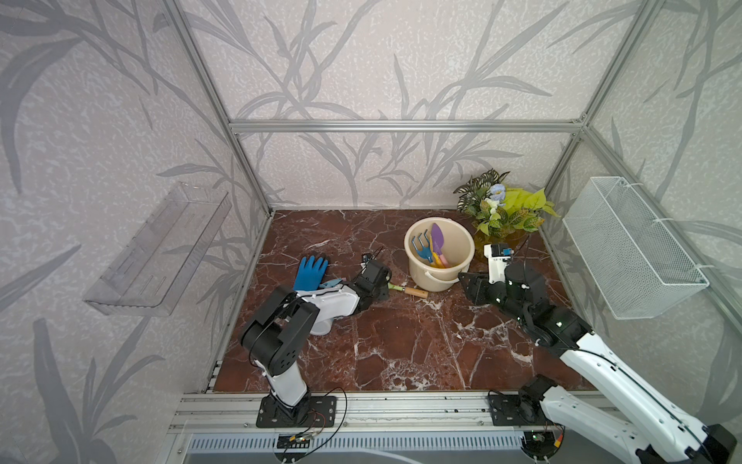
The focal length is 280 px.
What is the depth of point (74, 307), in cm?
51.8
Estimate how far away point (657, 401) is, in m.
0.42
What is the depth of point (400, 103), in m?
0.93
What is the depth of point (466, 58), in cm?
83.2
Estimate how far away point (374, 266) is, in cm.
74.7
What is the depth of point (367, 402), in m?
0.77
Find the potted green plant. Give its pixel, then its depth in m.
(501, 212), 0.922 m
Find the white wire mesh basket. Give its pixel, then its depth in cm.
(645, 274), 61.5 cm
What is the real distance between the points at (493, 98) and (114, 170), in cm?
101.1
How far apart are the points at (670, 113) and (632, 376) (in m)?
0.65
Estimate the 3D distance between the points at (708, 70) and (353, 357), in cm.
109.4
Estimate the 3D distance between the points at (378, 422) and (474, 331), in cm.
37.9
